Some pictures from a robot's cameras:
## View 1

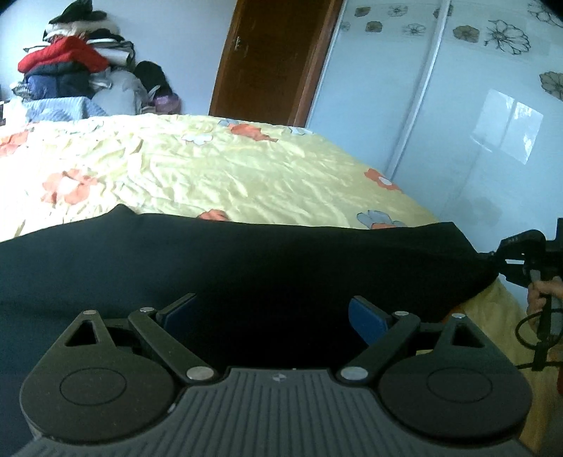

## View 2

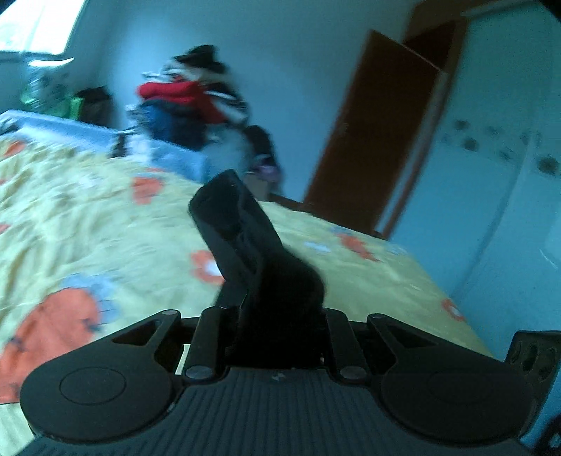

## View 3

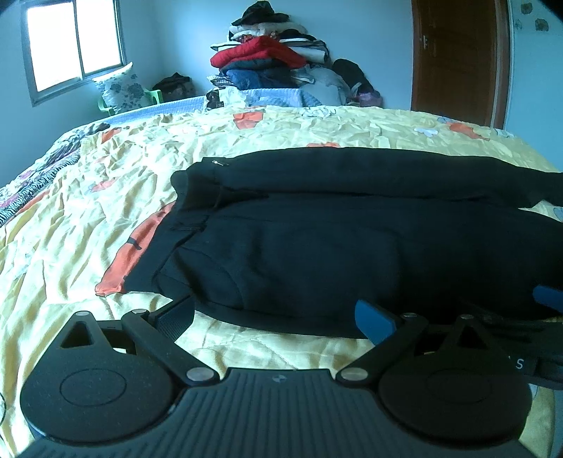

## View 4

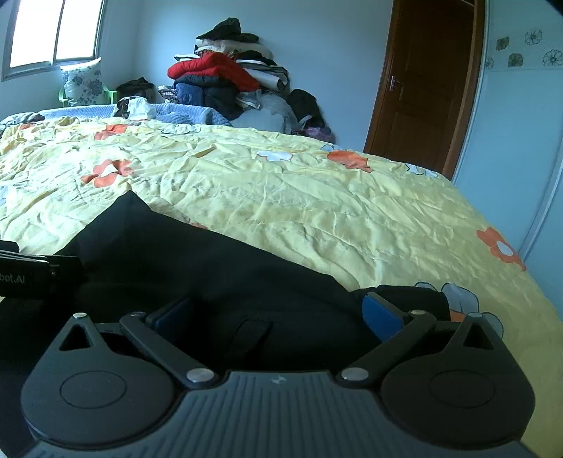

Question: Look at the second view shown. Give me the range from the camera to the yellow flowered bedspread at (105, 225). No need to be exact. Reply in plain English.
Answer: The z-distance from the camera to the yellow flowered bedspread at (105, 225) is 38 cm.

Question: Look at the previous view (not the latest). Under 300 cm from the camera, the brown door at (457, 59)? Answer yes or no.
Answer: Yes.

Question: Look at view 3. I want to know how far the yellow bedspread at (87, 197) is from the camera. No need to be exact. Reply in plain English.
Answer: Relative to the camera, the yellow bedspread at (87, 197) sits at a depth of 38 cm.

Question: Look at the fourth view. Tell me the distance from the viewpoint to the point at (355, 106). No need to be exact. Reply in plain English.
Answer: The depth of the point at (355, 106) is 208 cm.

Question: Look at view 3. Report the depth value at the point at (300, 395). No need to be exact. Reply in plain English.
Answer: Along the camera's viewing axis, the point at (300, 395) is 5 cm out.

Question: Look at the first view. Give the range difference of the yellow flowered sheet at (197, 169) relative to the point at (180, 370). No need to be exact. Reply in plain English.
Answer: Subtracting the depth of the point at (180, 370) from that of the yellow flowered sheet at (197, 169) gives 30 cm.

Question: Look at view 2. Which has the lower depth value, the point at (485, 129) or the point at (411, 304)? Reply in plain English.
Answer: Between the point at (485, 129) and the point at (411, 304), the one more in the foreground is the point at (411, 304).

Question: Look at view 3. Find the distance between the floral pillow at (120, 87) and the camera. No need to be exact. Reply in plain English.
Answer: Looking through the camera, the floral pillow at (120, 87) is about 164 cm away.

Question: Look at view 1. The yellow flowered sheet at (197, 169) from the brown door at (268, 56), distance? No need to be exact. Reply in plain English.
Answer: The brown door at (268, 56) lies at a distance from the yellow flowered sheet at (197, 169) of about 234 cm.

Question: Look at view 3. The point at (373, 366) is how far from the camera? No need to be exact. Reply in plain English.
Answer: The point at (373, 366) has a depth from the camera of 6 cm.

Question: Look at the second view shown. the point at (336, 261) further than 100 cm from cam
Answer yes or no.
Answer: No.

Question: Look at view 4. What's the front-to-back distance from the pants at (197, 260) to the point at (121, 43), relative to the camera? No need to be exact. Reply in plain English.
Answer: The extra depth of the point at (121, 43) over the pants at (197, 260) is 170 cm.

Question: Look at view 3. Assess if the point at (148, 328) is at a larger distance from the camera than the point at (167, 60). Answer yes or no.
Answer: No.

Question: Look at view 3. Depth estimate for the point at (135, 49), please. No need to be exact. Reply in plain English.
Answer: Measured from the camera, the point at (135, 49) is 186 cm away.

